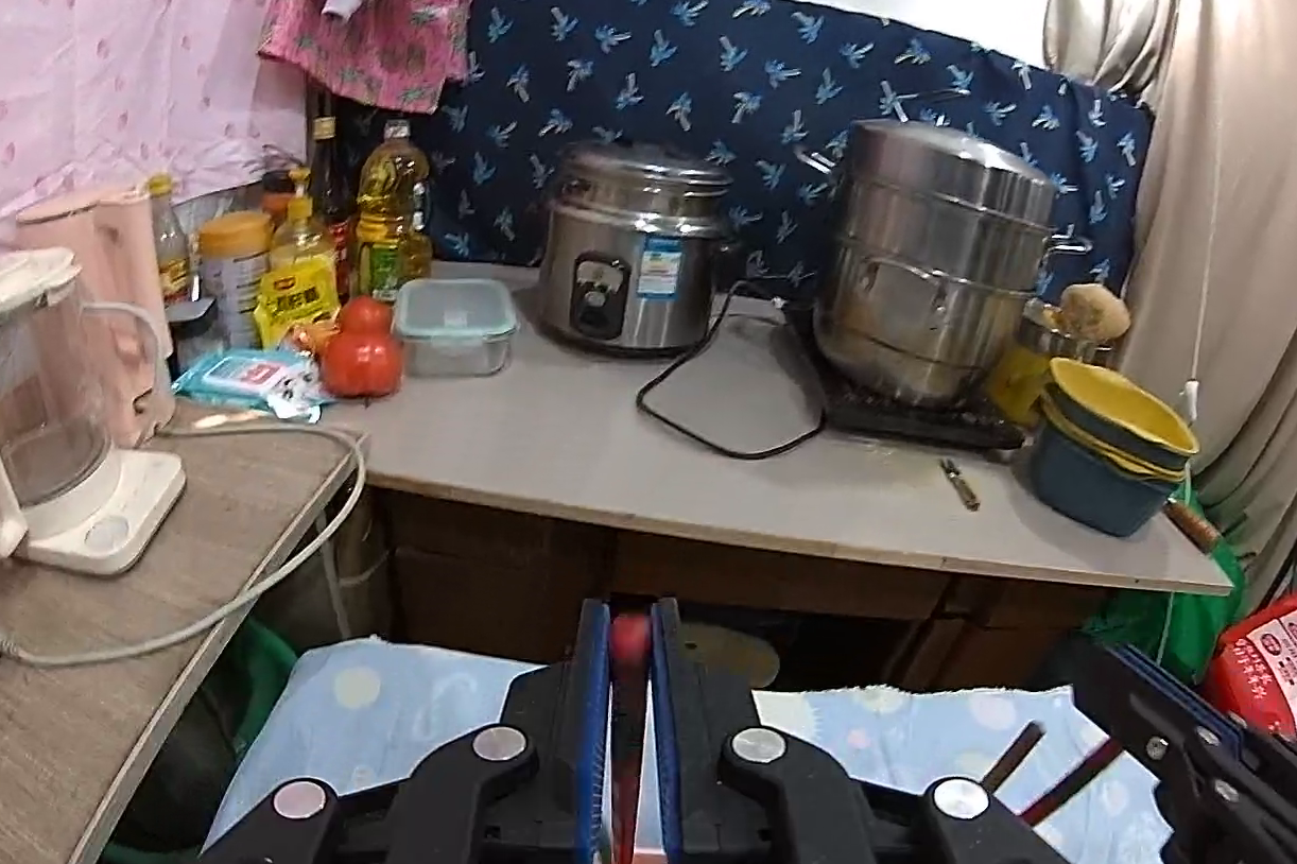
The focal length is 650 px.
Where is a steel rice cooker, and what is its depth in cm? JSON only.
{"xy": [636, 235], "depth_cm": 75.7}
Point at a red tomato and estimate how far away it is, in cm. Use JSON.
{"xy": [359, 364], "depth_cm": 66.9}
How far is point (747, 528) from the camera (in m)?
0.586
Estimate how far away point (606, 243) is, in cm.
76.4
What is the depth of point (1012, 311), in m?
0.688
